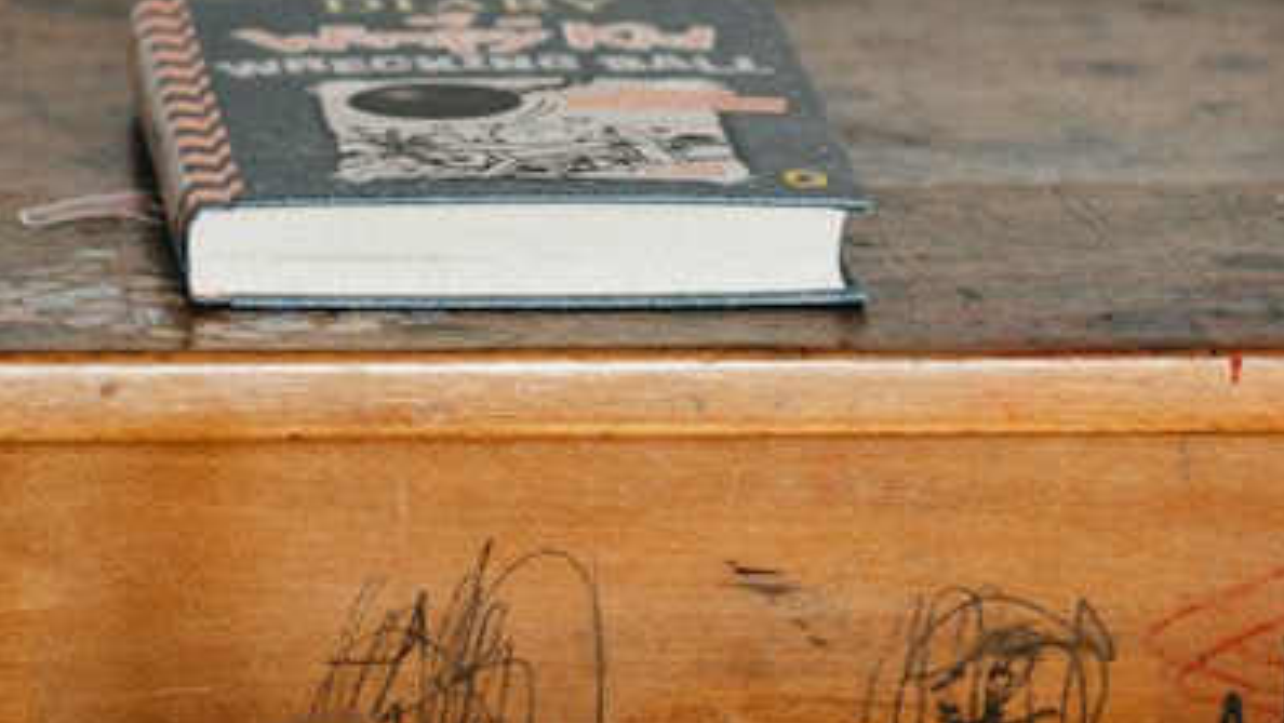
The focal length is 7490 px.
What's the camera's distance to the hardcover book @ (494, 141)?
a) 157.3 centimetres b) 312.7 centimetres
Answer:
a
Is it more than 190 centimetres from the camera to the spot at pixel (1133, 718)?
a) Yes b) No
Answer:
b
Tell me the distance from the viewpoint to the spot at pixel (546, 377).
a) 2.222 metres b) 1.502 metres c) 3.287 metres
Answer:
b
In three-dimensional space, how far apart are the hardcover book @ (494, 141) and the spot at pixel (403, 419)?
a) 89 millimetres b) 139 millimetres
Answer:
a
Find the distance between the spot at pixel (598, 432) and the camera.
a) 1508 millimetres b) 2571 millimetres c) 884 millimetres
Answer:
a
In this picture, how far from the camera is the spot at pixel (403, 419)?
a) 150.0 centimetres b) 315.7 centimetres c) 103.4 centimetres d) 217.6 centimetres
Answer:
a
